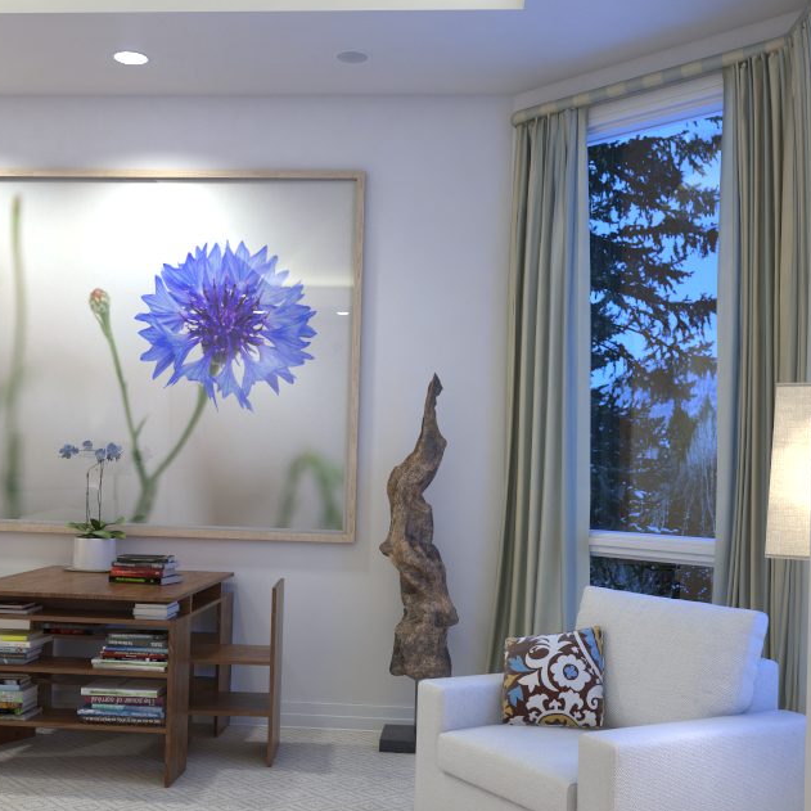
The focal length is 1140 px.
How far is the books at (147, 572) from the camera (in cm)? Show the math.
Edges: (110, 570), (175, 572)
True size ≈ 23.1 cm
Apparent size = √((175 − 110)² + (572 − 570)²) = 65 px
Depth = focal length × true size ÷ apparent size = 1140 × 23.1 ÷ 65 = 405.1 cm
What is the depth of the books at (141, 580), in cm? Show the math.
Edges: (109, 580), (182, 579)
True size ≈ 26.2 cm
Apparent size = √((182 − 109)² + (580 − 579)²) = 73 px
Depth = focal length × true size ÷ apparent size = 1140 × 26.2 ÷ 73 = 409.2 cm
